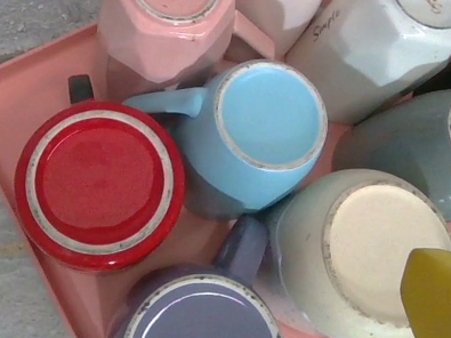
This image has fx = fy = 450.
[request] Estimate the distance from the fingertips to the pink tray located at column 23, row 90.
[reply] Approximately 24.5 cm.
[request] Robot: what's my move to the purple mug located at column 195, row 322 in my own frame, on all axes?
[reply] Right: 0.8 cm, down: 9.9 cm and forward: 6.7 cm.
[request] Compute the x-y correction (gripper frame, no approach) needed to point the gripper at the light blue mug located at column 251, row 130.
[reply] Right: 3.5 cm and down: 3.1 cm.
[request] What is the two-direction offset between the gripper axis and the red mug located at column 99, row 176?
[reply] Left: 3.7 cm and down: 5.1 cm.
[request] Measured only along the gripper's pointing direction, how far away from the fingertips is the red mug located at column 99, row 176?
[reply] Approximately 11.0 cm.
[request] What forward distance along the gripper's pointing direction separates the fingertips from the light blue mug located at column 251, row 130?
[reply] Approximately 11.9 cm.
